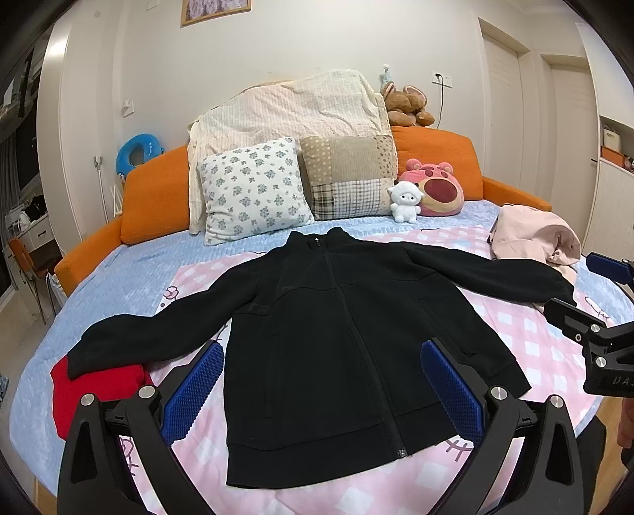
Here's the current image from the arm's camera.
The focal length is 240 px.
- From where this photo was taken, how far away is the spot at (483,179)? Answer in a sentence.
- It's about 116.6 cm away.
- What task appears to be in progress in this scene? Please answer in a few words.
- Folding or arranging clothing
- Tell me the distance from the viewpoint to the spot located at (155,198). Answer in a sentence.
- The camera is 89.0 cm from the spot located at (155,198).
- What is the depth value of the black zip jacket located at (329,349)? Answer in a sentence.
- The black zip jacket located at (329,349) sits about 39.2 cm away.
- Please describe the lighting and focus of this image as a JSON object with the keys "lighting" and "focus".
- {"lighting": "bright and even indoor lighting", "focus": "generally sharp"}
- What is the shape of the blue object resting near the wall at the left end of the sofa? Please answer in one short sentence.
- The blue object is ring-shaped, with an opening in its centre.
